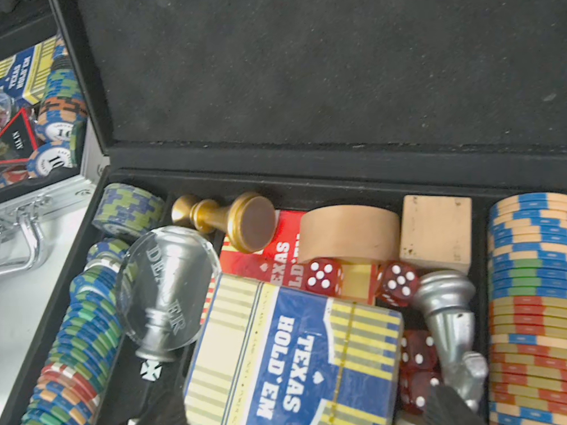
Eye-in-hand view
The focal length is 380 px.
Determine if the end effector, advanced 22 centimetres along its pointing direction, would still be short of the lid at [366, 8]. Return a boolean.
False
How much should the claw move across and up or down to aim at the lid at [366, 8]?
4.3 centimetres to the right and 7.9 centimetres up, then it's aligned.
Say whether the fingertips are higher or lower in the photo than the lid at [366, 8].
The fingertips are lower in the photo.
